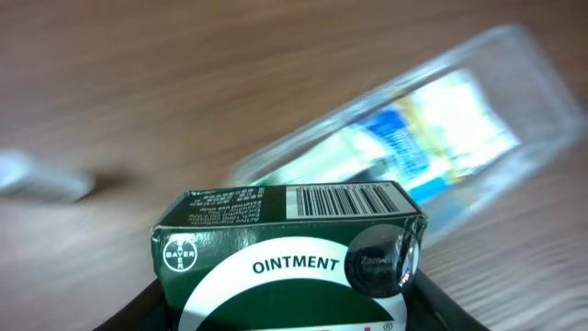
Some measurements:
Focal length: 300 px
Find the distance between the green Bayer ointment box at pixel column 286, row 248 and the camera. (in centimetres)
6.7 centimetres
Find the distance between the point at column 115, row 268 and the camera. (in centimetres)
29.4 centimetres
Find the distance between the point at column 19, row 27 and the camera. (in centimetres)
32.9 centimetres
